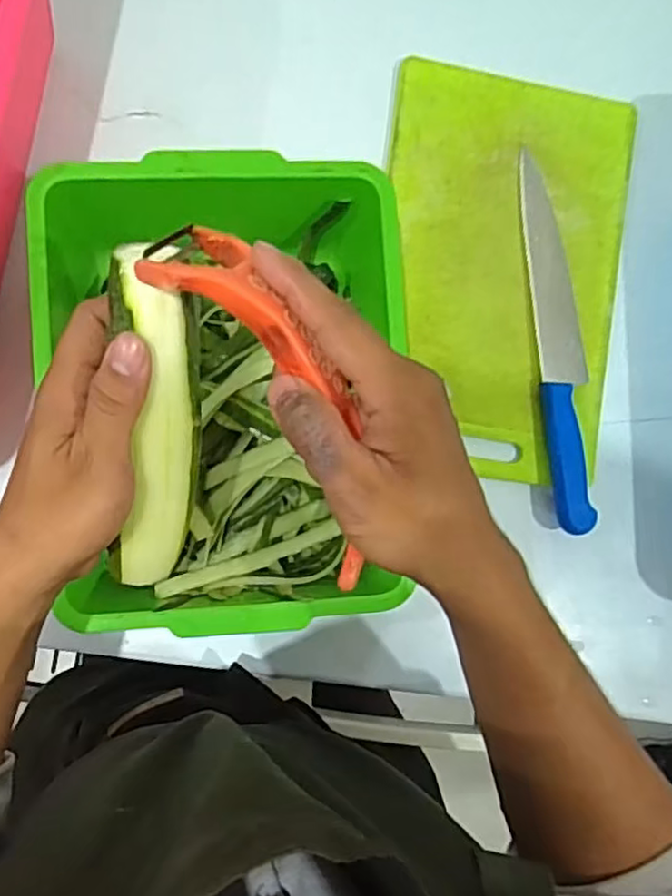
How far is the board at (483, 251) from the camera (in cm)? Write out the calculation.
Edges: (534, 82), (486, 478)
Actual span across the view ≈ 32.8 cm
Span in pixels = √((534 - 486)² + (478 - 82)²) = 399 px
Focal length ≈ 670 px
Depth = focal length × actual span / span in pixels = 670 × 32.8 / 399 = 55.1 cm
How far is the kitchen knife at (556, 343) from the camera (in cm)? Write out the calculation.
Edges: (534, 161), (573, 536)
Actual span across the view ≈ 30.6 cm
Span in pixels = √((573 - 534)² + (536 - 161)²) = 377 px
Depth = focal length × actual span / span in pixels = 670 × 30.6 / 377 = 54.4 cm
